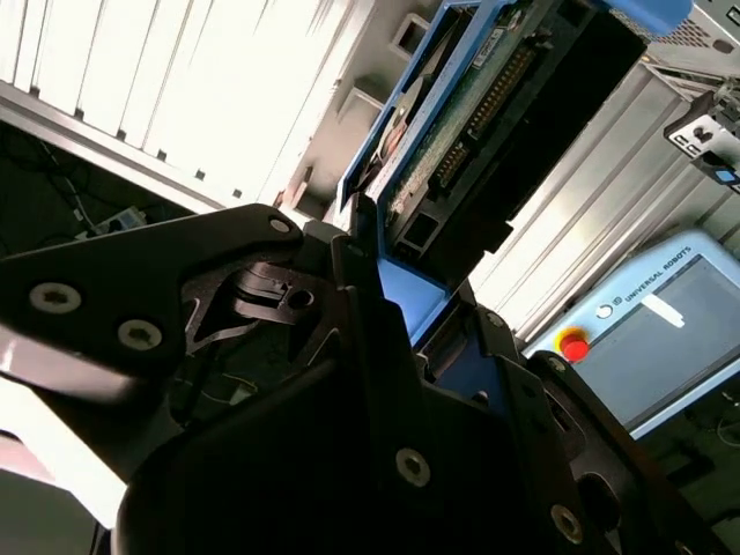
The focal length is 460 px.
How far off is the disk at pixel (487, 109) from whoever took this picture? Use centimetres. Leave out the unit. 11.9
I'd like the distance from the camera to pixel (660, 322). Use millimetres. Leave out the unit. 509
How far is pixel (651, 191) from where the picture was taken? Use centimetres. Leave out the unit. 46.7
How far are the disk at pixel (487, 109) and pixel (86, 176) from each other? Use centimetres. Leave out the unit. 147.4
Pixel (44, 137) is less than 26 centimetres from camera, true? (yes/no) No.
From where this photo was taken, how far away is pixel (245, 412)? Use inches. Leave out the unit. 2.7
